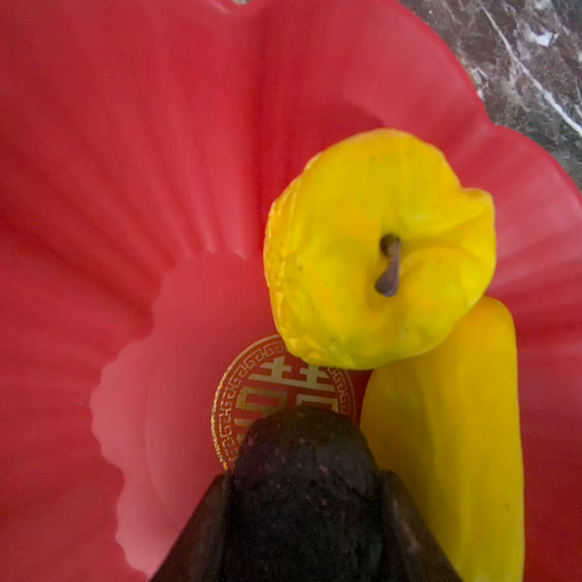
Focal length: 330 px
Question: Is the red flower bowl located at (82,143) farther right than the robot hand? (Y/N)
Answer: N

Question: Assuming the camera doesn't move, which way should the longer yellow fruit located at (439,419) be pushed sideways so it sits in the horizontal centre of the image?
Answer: left

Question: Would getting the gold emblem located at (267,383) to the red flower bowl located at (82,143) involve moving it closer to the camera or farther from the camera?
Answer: closer

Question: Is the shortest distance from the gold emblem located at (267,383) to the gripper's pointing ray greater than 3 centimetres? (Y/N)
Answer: N

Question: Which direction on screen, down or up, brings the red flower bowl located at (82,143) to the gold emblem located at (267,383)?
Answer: down

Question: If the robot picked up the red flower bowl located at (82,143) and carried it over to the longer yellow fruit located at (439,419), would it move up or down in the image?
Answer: down

